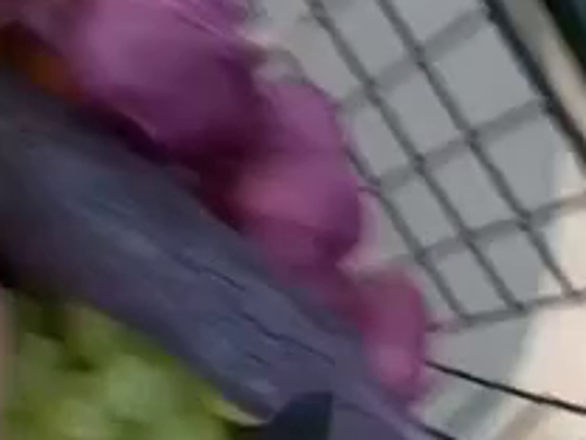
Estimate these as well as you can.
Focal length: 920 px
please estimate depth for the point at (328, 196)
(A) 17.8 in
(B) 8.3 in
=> (B)
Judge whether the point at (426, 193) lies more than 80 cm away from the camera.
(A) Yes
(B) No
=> (B)
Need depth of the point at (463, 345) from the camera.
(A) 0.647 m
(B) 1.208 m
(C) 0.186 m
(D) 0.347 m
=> (D)
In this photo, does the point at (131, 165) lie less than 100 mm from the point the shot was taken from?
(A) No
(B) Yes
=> (A)
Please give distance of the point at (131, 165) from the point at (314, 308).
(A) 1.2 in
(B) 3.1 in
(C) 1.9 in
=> (C)
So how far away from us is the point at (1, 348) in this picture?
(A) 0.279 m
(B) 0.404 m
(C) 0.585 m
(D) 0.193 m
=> (D)
